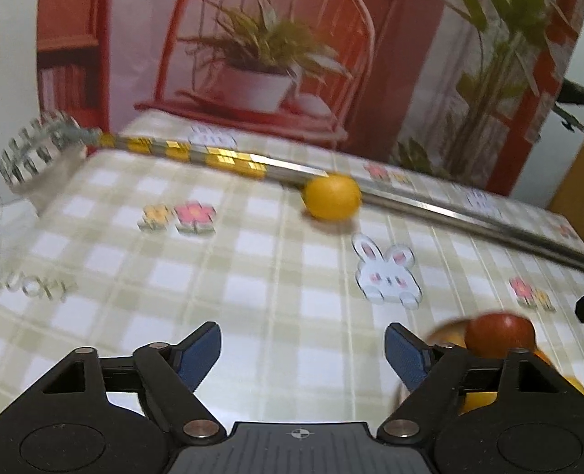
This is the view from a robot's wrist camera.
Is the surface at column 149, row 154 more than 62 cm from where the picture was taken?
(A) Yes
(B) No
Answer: B
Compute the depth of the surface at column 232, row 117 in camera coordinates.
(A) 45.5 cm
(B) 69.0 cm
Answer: B
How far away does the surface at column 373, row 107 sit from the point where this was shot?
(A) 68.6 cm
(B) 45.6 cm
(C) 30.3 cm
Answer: A
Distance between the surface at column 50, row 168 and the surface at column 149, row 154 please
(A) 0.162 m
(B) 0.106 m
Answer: A
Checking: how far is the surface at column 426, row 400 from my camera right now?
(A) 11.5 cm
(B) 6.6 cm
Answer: B
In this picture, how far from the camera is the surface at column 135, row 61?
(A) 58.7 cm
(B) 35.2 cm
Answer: A
